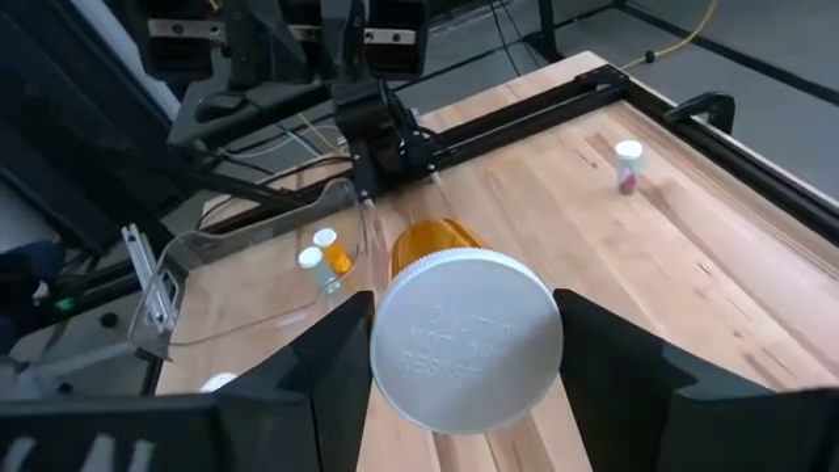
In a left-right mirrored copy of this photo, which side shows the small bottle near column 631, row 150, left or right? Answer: left
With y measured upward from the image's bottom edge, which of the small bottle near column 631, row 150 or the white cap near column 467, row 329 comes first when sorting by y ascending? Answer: the white cap
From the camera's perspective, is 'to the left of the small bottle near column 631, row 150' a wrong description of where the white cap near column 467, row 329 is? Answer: no
